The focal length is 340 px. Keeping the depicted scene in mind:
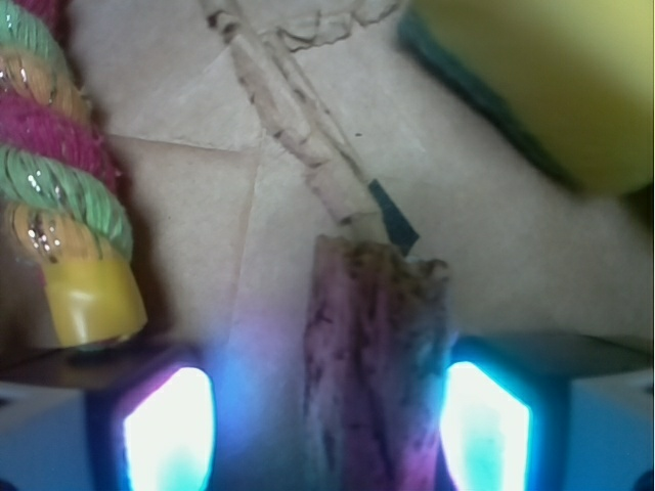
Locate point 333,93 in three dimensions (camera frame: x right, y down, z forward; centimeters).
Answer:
(0.4, -2.9, 6.1)

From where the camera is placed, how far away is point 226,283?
6.2 cm

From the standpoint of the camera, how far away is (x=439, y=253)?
0.063 metres

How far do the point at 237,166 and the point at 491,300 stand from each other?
54 mm

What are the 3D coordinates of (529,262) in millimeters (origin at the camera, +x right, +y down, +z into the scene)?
(42, 2, 63)

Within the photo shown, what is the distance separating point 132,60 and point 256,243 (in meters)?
0.042

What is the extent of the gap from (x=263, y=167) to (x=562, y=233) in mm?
58

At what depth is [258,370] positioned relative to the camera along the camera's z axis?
2.48 inches

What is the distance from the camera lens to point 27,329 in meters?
0.066

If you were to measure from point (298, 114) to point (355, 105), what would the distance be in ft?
0.035

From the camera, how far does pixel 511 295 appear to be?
63 mm

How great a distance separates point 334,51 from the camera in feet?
0.197

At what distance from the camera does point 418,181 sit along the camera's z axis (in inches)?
2.44

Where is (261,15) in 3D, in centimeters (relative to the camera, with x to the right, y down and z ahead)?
(-0.9, -4.3, 5.9)

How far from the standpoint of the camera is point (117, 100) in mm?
61

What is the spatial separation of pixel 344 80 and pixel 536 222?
4.5 cm

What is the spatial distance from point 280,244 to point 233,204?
1.1 centimetres

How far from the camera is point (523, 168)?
62mm
